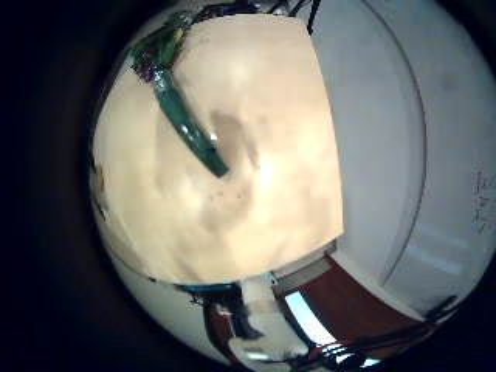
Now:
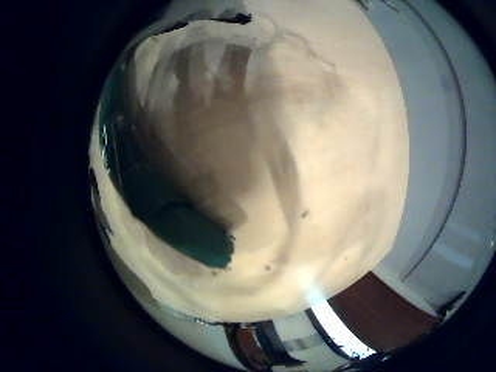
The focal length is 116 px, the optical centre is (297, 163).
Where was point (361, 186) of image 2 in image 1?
[288, 163]
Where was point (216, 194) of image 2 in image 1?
[226, 155]
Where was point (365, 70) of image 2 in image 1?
[295, 108]
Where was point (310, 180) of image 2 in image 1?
[260, 155]
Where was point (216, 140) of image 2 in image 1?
[229, 137]
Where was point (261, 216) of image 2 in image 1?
[240, 166]
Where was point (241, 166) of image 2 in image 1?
[236, 146]
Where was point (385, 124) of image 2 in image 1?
[306, 135]
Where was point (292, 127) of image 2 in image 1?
[255, 135]
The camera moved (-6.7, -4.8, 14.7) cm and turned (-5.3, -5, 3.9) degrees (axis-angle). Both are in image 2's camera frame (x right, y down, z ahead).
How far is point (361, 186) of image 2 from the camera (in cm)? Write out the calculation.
In image 1: (288, 163)
Lens distortion: too large to triangulate
Estimated depth ≈ 11.3 cm
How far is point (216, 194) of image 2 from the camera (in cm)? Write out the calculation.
In image 1: (226, 155)
Lens distortion: too large to triangulate
Estimated depth ≈ 6.6 cm
